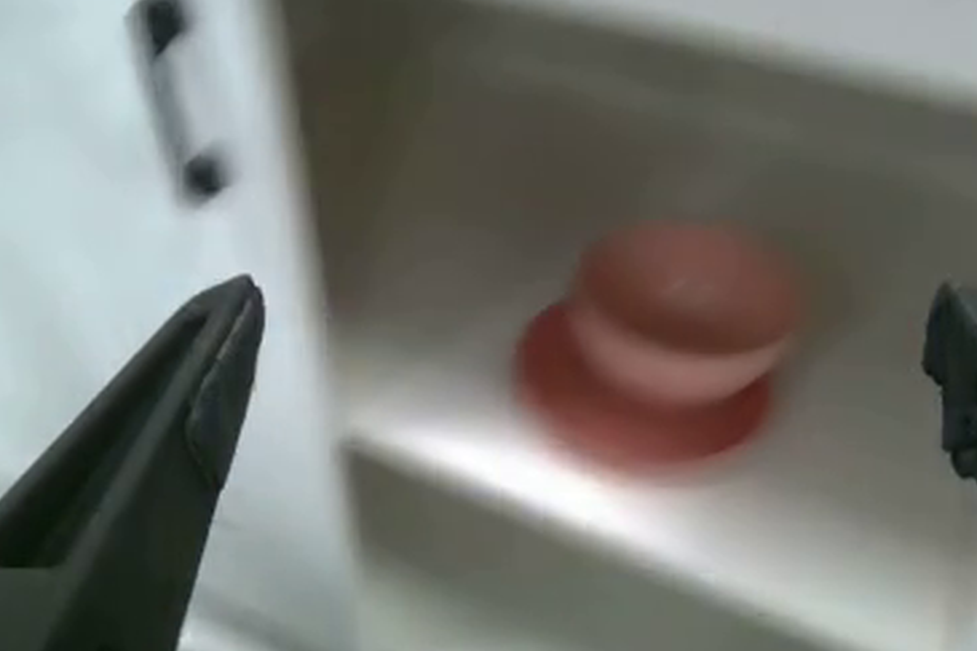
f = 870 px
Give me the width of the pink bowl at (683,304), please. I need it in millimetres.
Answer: Approx. 132 mm
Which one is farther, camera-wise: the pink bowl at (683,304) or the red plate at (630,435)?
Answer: The pink bowl
